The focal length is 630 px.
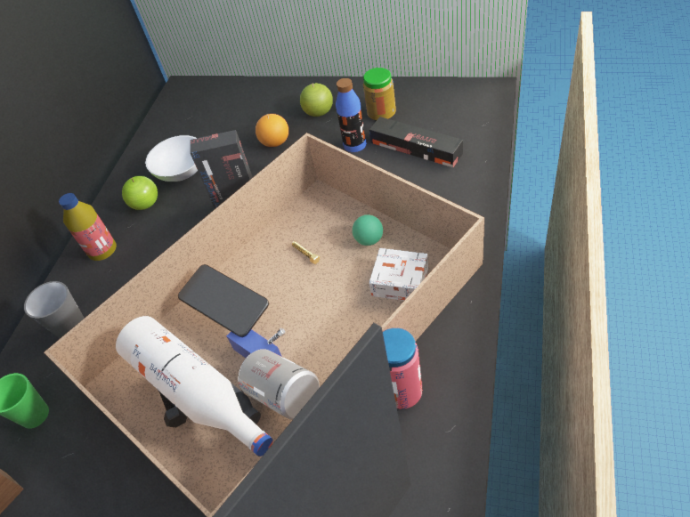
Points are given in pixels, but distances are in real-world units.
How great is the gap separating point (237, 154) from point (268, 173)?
0.218 ft

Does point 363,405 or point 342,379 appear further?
point 363,405

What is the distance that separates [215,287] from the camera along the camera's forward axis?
1078mm

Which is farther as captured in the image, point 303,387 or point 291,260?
point 291,260

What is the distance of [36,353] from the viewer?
1.127m

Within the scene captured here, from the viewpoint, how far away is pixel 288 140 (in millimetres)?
1398

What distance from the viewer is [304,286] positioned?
1130 mm

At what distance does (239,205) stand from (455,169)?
1.436 feet

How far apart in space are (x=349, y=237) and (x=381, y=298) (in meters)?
0.158

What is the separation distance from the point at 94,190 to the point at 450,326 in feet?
2.862

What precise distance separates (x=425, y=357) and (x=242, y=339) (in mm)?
296

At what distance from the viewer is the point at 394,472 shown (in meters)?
0.692

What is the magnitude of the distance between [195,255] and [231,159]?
194 mm

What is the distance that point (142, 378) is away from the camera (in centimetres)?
105.7

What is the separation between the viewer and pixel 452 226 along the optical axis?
3.555 ft

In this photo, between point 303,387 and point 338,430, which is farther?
point 303,387

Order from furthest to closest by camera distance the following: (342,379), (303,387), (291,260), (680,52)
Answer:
(680,52) → (291,260) → (303,387) → (342,379)

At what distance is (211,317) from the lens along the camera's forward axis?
1.050 meters

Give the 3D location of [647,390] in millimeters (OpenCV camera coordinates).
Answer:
(751, 327, 1560)

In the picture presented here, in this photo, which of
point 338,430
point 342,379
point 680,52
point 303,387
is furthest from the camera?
point 680,52

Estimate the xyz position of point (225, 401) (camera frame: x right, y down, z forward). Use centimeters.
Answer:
(-16.9, 20.3, 89.5)

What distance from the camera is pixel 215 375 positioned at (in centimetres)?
92.1

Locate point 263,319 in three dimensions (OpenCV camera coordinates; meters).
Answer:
(-0.141, 0.107, 1.097)
